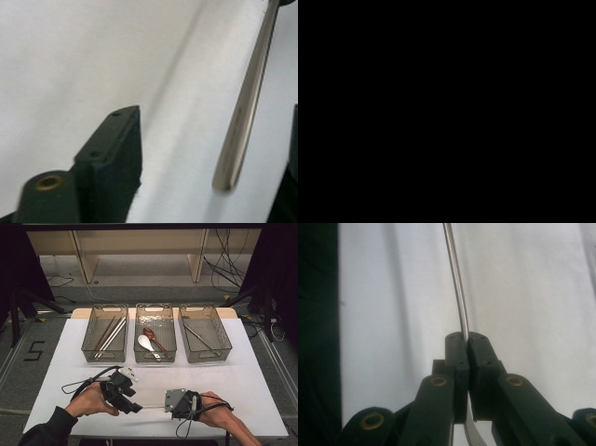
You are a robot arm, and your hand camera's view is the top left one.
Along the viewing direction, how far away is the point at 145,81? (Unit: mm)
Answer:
197
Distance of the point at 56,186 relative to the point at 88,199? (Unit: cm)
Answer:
0.9
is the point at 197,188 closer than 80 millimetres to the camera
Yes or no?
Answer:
no
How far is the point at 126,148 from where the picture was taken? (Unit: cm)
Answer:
8.8
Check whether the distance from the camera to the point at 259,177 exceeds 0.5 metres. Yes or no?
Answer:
no
